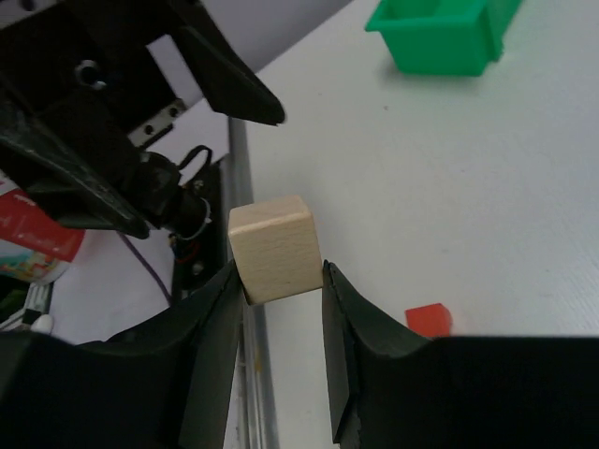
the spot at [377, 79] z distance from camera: 469 mm.
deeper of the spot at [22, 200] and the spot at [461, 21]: The spot at [22, 200].
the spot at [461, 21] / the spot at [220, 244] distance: 367 mm.
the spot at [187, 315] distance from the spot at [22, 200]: 765 mm.
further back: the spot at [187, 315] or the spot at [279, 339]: The spot at [279, 339].
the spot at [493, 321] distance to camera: 282 mm.
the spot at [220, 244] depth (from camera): 493 mm.
